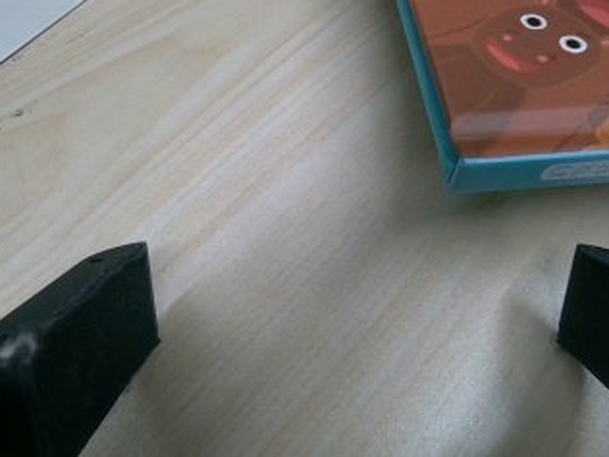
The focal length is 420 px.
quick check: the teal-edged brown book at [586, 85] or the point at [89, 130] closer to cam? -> teal-edged brown book at [586, 85]
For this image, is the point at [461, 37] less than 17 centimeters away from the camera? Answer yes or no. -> Yes
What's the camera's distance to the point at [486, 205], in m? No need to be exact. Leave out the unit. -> 0.11
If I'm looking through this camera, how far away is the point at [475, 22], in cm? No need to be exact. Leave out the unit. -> 9
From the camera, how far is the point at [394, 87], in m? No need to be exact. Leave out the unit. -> 0.13
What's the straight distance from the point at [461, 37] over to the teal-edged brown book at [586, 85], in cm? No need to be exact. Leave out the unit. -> 3
